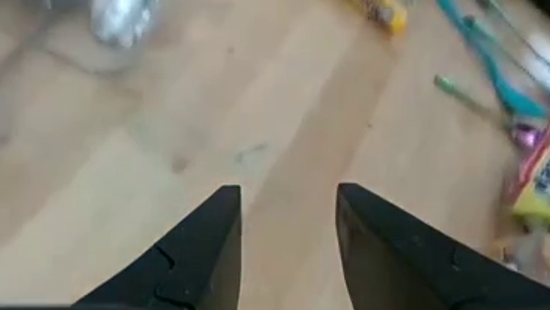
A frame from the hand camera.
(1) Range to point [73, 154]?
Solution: 26.1cm, roughly.
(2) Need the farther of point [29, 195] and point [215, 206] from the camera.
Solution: Farther: point [29, 195]
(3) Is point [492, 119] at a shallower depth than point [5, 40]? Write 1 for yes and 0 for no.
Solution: 0
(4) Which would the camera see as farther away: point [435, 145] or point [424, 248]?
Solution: I think point [435, 145].
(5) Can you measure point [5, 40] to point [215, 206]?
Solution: My estimate is 23.8cm.
